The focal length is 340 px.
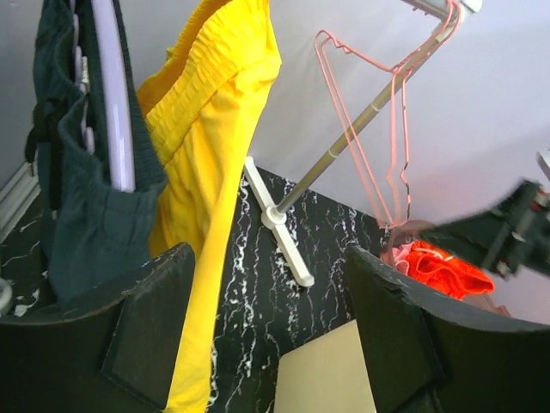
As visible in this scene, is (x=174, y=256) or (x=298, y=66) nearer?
(x=174, y=256)

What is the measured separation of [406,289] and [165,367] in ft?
0.270

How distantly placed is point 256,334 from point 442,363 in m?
0.623

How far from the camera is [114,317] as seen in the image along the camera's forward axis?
75 millimetres

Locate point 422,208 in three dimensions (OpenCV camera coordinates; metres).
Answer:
(0.440, -0.003, 1.005)

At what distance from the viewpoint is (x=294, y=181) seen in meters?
0.959

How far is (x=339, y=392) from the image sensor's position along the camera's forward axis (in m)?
0.449

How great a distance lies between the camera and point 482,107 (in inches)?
29.03

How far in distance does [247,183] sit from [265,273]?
248 mm

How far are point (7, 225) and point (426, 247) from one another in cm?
95.5

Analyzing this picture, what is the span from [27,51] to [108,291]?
59.6cm

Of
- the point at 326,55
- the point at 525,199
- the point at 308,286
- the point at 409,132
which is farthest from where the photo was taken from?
the point at 409,132

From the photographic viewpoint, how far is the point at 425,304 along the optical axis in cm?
7.3

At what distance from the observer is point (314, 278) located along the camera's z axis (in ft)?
2.609

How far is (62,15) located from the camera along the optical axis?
309 millimetres

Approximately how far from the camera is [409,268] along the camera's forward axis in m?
0.816

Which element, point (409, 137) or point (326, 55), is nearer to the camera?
point (326, 55)

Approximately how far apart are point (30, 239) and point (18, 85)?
0.804 feet

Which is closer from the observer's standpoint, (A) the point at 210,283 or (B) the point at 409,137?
(A) the point at 210,283

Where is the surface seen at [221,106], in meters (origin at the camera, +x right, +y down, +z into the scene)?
(-0.041, -0.077, 0.248)

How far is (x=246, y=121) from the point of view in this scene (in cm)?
23.8

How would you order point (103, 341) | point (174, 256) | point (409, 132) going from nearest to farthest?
1. point (103, 341)
2. point (174, 256)
3. point (409, 132)

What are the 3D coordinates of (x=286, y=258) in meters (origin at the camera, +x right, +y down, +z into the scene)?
(0.024, 0.114, 0.781)
